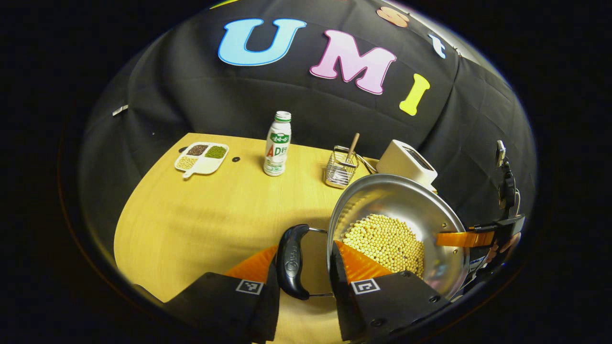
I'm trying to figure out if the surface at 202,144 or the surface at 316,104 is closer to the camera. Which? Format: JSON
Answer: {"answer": "surface at 202,144"}
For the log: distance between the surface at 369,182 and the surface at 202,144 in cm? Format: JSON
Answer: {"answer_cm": 53.7}
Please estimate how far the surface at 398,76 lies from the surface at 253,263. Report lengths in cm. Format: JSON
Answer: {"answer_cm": 86.6}
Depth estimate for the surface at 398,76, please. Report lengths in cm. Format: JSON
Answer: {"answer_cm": 47.6}
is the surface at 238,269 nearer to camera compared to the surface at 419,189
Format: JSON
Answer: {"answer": true}
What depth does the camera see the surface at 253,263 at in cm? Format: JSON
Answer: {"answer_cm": 9.7}
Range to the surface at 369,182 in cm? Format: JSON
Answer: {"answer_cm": 22.3}
